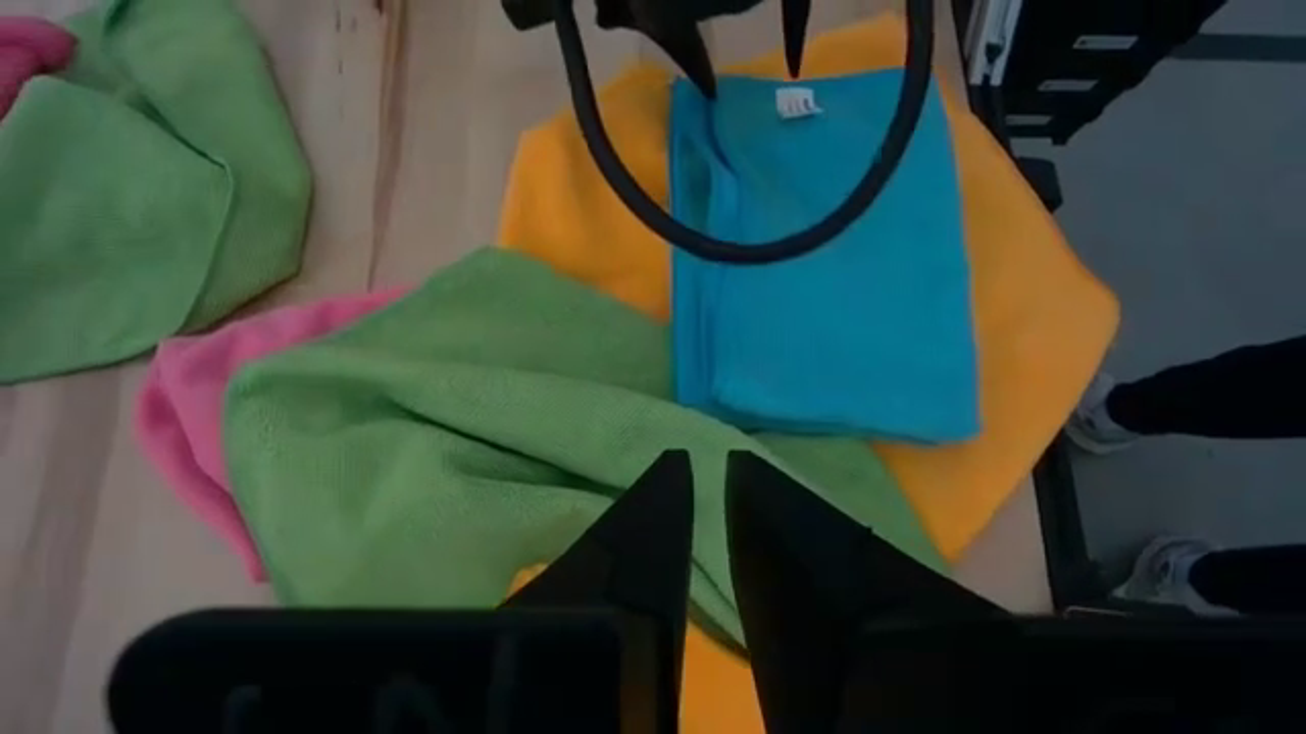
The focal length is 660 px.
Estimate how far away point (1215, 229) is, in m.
1.341
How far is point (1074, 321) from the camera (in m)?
0.339
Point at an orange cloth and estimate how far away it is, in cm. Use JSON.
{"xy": [1045, 306], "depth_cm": 34.1}
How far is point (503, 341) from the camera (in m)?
0.310
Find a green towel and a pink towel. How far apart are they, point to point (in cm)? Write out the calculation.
Green towel: at (437, 437), depth: about 27.4 cm
Pink towel: at (196, 363), depth: about 28.0 cm
Difference in the image plane: about 11.0 cm
Depth difference = 28.0 - 27.4 = 0.6 cm
Distance = sqrt(difference in the image plane^2 + depth difference^2) = sqrt(11.0^2 + 0.6^2) = 11.0 cm
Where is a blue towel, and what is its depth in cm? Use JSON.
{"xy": [823, 339], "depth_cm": 31.4}
